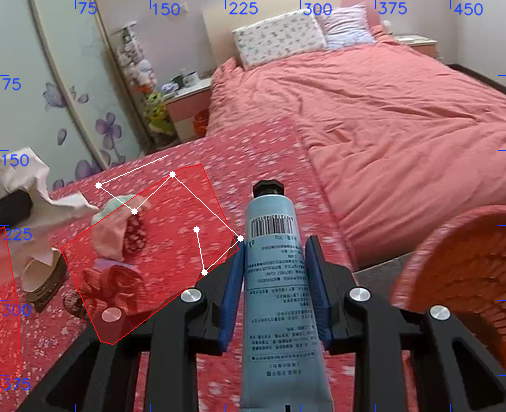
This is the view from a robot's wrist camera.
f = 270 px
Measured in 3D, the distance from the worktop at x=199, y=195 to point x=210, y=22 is 2.0 meters.
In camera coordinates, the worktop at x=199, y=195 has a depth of 0.4 meters.
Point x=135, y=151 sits 2.1 meters from the camera.
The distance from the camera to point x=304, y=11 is 1.6 meters.
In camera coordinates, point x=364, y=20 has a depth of 1.7 meters.
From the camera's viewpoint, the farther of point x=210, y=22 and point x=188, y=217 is point x=210, y=22.
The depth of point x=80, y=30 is 1.4 meters.
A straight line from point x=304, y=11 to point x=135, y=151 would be 1.8 meters long.
